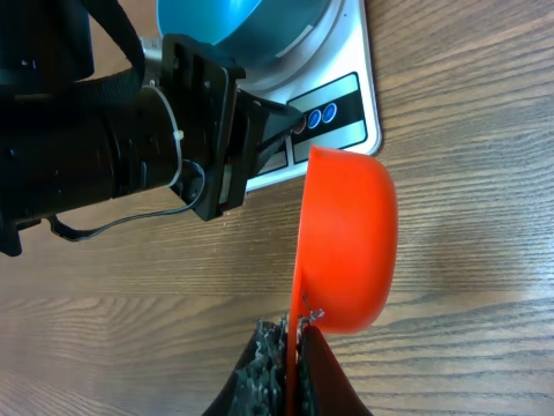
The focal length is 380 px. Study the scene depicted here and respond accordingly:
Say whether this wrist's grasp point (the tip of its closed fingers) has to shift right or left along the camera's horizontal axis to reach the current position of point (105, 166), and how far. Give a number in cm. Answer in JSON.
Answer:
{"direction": "left", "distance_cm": 8.5}

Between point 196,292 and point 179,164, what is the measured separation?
207 millimetres

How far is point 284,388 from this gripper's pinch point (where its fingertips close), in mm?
27

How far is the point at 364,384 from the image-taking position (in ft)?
0.821

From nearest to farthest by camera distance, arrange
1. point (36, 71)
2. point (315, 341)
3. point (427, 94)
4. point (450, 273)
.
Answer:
point (315, 341) → point (36, 71) → point (450, 273) → point (427, 94)

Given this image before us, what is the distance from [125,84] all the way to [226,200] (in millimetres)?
91

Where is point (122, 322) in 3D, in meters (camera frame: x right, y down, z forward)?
(-0.185, 0.138, 0.461)

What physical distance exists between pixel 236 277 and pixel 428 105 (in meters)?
0.219

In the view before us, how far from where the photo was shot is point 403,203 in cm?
25.5

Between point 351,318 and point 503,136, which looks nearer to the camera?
point 351,318

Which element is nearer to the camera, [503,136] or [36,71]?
[36,71]

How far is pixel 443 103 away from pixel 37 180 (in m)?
0.239

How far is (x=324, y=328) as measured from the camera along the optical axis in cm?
10.3

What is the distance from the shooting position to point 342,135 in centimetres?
28.0

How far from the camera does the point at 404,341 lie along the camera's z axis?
0.238 metres

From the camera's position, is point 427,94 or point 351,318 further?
point 427,94

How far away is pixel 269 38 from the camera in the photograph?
265 mm

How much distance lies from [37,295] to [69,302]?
13.2cm

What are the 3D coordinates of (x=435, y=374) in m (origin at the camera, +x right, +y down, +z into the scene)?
(0.097, 0.101, 0.222)

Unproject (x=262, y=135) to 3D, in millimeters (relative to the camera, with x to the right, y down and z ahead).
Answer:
(-9, -46, 239)

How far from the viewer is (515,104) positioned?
8.62 inches

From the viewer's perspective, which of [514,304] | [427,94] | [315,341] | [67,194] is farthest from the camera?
[427,94]

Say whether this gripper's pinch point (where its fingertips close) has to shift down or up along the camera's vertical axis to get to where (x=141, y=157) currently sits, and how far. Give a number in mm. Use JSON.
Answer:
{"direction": "up", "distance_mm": 59}

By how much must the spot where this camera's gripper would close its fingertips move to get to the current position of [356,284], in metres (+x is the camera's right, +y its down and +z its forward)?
(0.015, -0.015, 0.001)

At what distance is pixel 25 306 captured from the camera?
67.4 centimetres

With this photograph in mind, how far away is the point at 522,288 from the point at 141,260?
0.396 meters

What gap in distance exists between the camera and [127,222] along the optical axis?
497 millimetres
